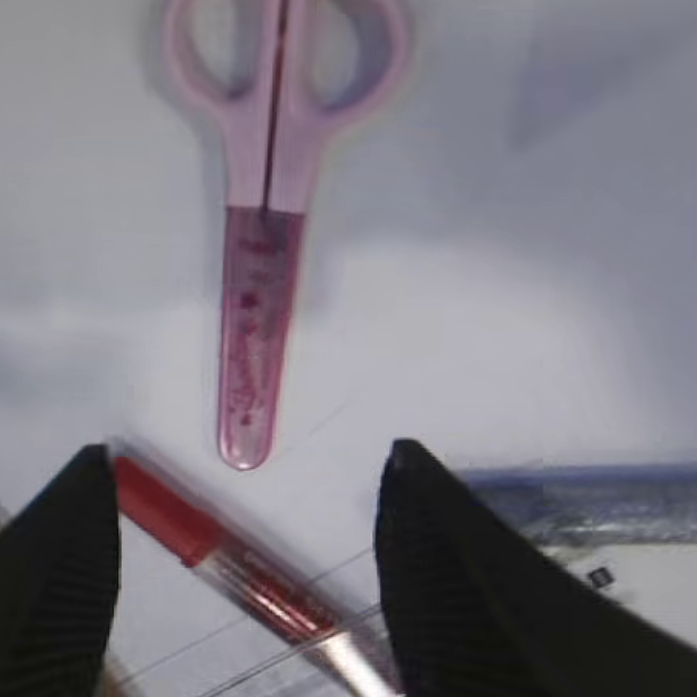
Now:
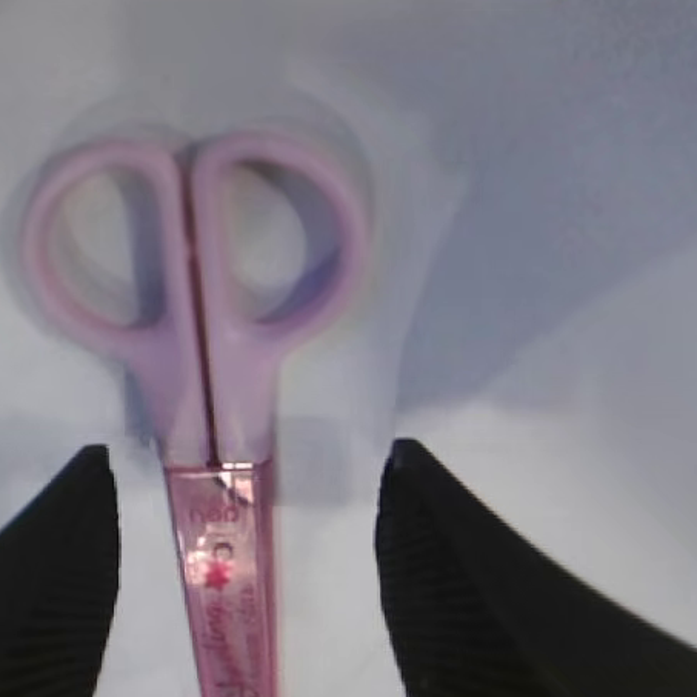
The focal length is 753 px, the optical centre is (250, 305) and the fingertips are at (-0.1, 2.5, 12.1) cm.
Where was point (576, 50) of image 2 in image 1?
out of view
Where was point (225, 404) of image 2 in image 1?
[279, 165]
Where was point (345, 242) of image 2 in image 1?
[389, 56]
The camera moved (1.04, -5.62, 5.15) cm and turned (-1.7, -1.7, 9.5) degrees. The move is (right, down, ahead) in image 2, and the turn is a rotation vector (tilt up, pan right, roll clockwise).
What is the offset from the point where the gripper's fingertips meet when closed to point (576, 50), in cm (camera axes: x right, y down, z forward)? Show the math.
Match in image 1: out of view, so can't triangulate
Depth by eye ≈ 10.7 cm
Right of the camera = (x - centre x) * depth / focal length = (576 - 250) * 10.7 / 753 = 4.6 cm
Down from the camera = (y - centre y) * depth / focal length = (50 - 305) * 10.7 / 753 = -3.6 cm
Offset = (right, down, depth) - fingertips = (4.6, -3.6, 10.7) - (-0.1, 2.5, 12.1) = (4.7, -6.1, -1.4) cm
Between the fingers? no
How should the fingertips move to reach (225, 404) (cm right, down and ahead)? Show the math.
Match in image 1: (279, 165)
Lens distortion: small
Corrected for the turn = (279, 165) rotated by (1.7, 1.7, -9.5) degrees = (276, 137)
Disparity in y = 137 - 404 = -267 px
Pixels from centre = 137 - 305 = -168 px
Depth = (focal length * move down - pixels from centre * move ahead) / disparity = (753 * (-5.62) - (-168) * 5.15) / (-267) = (-4231.86 - (-865.2)) / (-267) = -3366.66 / (-267) = 12.6 cm
Right of the camera = (x - centre x) * depth / focal length = (225 - 250) * 12.6 / 753 = -0.4 cm
Down from the camera = (y - centre y) * depth / focal length = (404 - 305) * 12.6 / 753 = 1.7 cm
Offset = (right, down, depth) - fingertips = (-0.4, 1.7, 12.6) - (-0.1, 2.5, 12.1) = (-0.3, -0.8, 0.5) cm
Between the fingers? maybe
